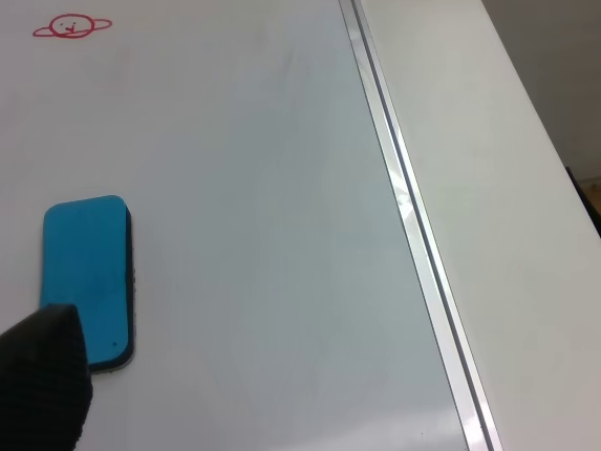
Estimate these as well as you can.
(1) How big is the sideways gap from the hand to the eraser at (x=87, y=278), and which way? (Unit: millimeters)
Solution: left by 158
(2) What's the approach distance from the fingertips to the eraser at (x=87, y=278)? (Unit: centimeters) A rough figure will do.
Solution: 25
